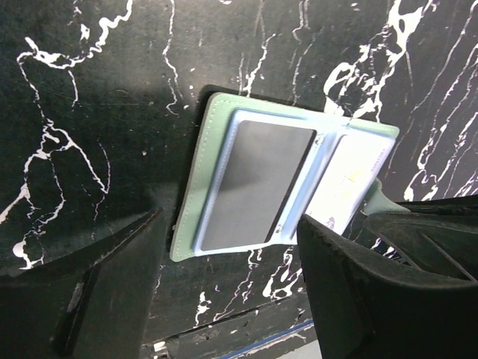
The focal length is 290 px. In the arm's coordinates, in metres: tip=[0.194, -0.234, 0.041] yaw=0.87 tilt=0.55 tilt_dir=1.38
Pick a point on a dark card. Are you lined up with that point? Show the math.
Dark card: pixel (258, 183)
Spot straight below the gripper: (214, 198)
Gap right in the picture ~ 0.027 m
Gap up in the picture ~ 0.002 m
Picture right, in the arm's axes = (cos(yaw), sin(yaw)) = (cos(0.87), sin(0.87)) = (0.645, 0.764)
Picture up, in the arm's axes = (-sin(yaw), cos(yaw)) = (-0.764, 0.645)
Move = gap right * picture right + gap up * picture up = 0.027 * (0.645, 0.764) + 0.002 * (-0.764, 0.645) = (0.016, 0.022) m
Goal = tip + move = (0.194, -0.234) + (0.016, 0.022) = (0.210, -0.212) m
Length of the move = sqrt(0.016**2 + 0.022**2) = 0.027 m
Lined up (within 0.02 m)? 0.027 >= 0.02, so no
